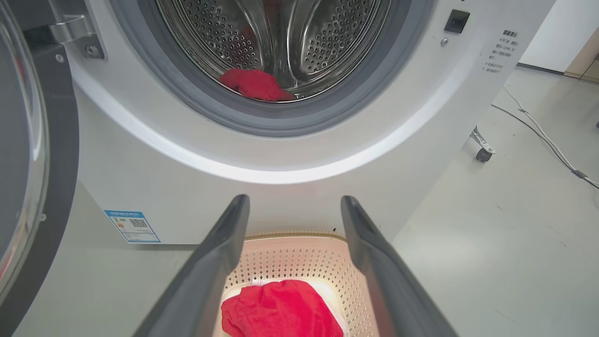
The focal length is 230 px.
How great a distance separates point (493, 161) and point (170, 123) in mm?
1106

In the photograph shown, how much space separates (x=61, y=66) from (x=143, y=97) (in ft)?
0.278

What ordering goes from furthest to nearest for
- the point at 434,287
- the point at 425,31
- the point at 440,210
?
the point at 440,210 → the point at 434,287 → the point at 425,31

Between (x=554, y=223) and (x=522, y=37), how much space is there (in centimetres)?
76.9

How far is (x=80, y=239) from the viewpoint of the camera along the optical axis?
441mm

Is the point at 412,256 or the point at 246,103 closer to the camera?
the point at 246,103

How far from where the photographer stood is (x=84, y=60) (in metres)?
0.233

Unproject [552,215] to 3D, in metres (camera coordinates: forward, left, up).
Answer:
(0.698, -0.813, -0.166)

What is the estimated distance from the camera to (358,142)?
0.330 m

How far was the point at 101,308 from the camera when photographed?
0.365 m

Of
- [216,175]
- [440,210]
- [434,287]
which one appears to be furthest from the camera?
[440,210]

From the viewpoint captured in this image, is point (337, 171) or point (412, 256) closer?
point (337, 171)

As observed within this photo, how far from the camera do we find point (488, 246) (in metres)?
0.573

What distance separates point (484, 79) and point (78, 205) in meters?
0.773

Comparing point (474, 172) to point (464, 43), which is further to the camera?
point (474, 172)

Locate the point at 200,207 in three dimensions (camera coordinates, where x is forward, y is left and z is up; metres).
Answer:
(0.381, 0.165, -0.072)

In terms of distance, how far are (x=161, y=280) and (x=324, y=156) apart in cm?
37.4

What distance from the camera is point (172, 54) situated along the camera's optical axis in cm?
25.8

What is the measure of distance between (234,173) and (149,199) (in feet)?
0.494

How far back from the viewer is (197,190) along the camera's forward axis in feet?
1.161

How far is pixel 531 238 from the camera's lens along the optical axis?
61.5 centimetres

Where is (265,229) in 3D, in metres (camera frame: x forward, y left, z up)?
(0.432, 0.065, -0.123)

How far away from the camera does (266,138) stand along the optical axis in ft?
1.057
